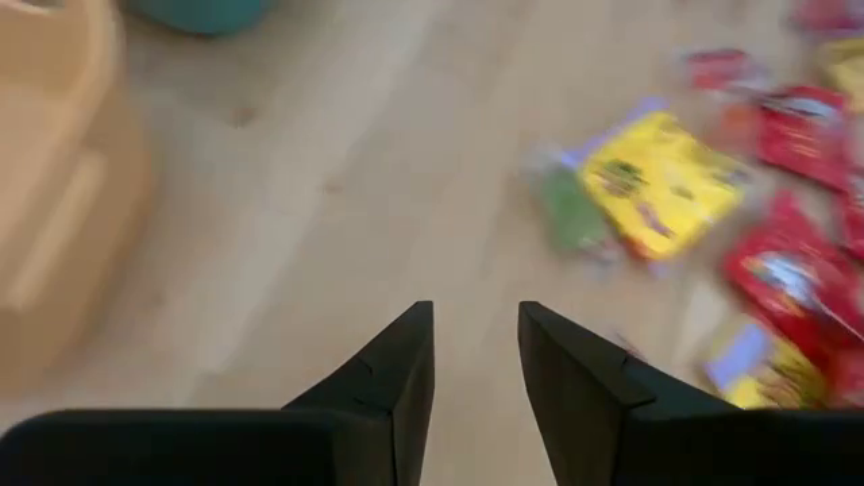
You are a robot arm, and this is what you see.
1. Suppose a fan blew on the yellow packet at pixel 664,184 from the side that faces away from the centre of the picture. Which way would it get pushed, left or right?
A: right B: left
B: left
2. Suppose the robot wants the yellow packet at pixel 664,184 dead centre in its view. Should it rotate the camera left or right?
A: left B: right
B: right
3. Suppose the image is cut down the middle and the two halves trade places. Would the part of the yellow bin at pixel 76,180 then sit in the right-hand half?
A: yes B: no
A: yes
